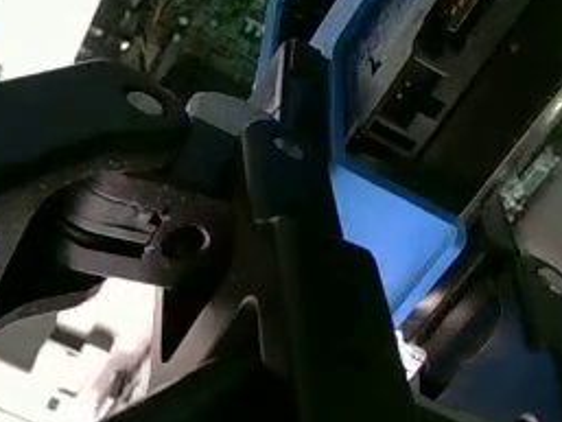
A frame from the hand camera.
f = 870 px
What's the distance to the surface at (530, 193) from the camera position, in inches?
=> About 19.6 inches.
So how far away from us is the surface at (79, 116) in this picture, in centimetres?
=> The camera is 10.0 centimetres from the surface at (79, 116).
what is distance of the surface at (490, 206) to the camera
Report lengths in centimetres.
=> The surface at (490, 206) sits about 13.9 centimetres away.
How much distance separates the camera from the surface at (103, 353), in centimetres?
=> Depth: 59.9 centimetres.
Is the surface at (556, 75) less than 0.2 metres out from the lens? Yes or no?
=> Yes.
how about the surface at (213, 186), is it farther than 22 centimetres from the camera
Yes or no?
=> No.
